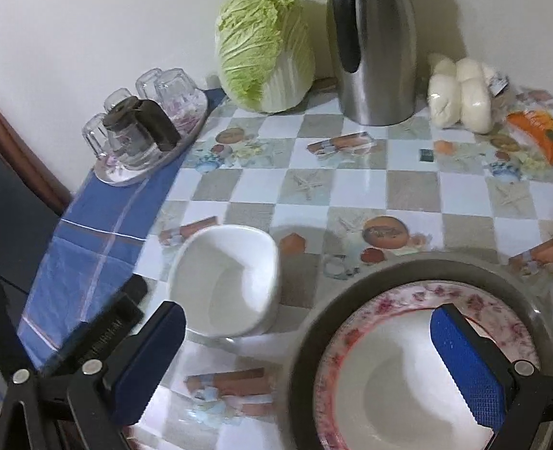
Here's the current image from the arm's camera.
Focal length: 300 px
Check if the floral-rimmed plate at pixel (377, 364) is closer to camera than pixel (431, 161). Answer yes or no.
Yes
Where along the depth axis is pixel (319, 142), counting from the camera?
~41.5 centimeters
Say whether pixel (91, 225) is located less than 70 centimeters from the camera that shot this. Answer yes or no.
Yes
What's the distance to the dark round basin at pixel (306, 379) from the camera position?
~20.4 centimeters
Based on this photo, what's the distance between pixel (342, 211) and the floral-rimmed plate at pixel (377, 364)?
~18.0 centimeters
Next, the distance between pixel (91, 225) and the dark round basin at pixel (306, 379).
~45.5 centimeters
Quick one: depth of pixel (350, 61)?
~29.0 centimeters
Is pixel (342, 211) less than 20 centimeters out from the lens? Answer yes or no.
No
